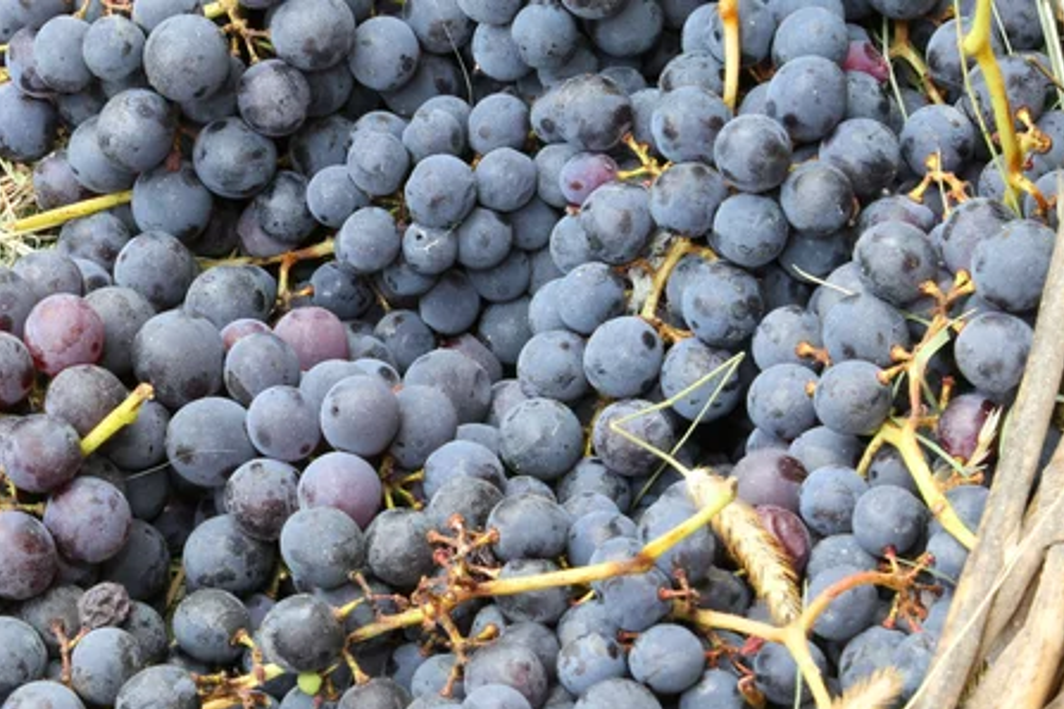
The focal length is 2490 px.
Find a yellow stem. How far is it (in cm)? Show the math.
Position in the image: (924, 479)
Edges: (889, 424), (969, 548)
Size in pixels = √((969 - 889)² + (548 - 424)²) = 148 px
Actual size ≈ 2.4 cm
Depth = focal length × actual size / size in pixels = 2490 × 2.4 / 148 = 40.4 cm
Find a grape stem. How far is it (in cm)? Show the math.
Position in the image: (803, 622)
Edges: (677, 615), (922, 572)
Size in pixels = √((922 - 677)² + (615 - 572)²) = 249 px
Actual size ≈ 3.8 cm
Depth = focal length × actual size / size in pixels = 2490 × 3.8 / 249 = 38.0 cm
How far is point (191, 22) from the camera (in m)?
0.465
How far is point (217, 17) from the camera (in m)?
0.478
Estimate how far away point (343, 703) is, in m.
0.403
